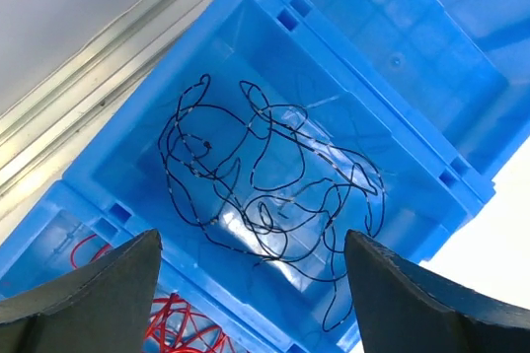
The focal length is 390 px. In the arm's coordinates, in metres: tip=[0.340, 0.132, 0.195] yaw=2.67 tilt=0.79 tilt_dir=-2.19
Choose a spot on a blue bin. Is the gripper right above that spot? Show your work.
Blue bin: at (246, 63)
Where the gripper would land: (218, 191)
Error right in the picture ≈ 0.023 m
Error up in the picture ≈ 0.105 m
Picture right, in the arm's axes = (cos(yaw), sin(yaw)) = (cos(2.67), sin(2.67)) = (-0.891, 0.454)
Picture up, in the arm's axes = (-sin(yaw), cos(yaw)) = (-0.454, -0.891)
Move = error right × picture right + error up × picture up = 0.023 × (-0.891, 0.454) + 0.105 × (-0.454, -0.891) = (-0.068, -0.083) m
Target = tip + move = (0.340, 0.132) + (-0.068, -0.083) = (0.272, 0.049) m
Length of the move = √((-0.068)² + (-0.083)²) = 0.107 m
Lined up (within 0.02 m)? 0.107 ≥ 0.02, so no
